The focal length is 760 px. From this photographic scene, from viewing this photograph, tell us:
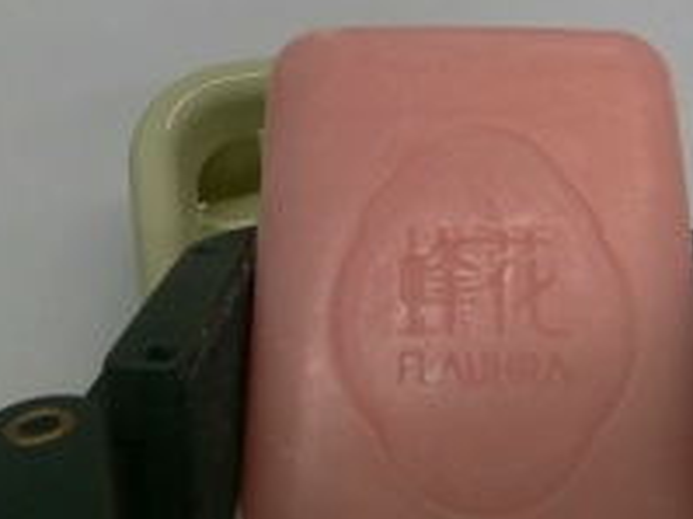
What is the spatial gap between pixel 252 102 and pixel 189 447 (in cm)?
8.7

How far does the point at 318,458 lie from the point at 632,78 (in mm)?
56

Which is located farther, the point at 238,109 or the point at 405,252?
the point at 238,109

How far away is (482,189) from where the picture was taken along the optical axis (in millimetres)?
82

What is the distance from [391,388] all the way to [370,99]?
33 mm

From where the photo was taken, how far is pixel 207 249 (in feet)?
0.305

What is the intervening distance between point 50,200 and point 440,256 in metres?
0.114

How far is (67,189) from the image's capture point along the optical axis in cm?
16.7

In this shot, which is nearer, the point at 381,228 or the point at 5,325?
the point at 381,228

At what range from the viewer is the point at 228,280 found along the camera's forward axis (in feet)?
0.278

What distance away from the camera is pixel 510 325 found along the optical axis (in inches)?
3.10

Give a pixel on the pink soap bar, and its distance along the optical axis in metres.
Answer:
(489, 360), 0.078 metres

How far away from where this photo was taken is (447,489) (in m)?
0.075

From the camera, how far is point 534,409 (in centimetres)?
7.7

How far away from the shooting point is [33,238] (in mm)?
163

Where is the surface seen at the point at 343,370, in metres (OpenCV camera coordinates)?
(0.000, 0.012, 0.079)

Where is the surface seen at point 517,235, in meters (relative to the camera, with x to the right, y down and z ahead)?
(0.019, -0.003, 0.081)

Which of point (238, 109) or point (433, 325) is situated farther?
point (238, 109)
